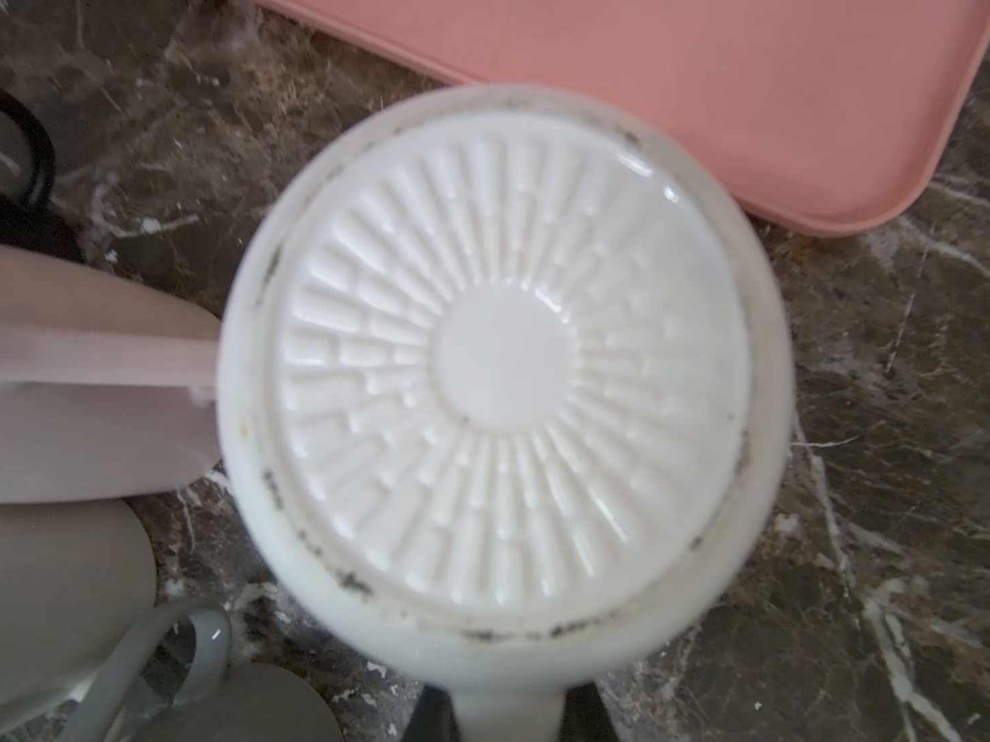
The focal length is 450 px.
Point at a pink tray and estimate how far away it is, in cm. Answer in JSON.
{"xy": [810, 94], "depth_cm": 18.1}
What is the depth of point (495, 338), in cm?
6.4
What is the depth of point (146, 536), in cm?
19.9
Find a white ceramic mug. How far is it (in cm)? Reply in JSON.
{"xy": [40, 369], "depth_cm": 11.9}
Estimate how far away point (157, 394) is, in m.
0.16
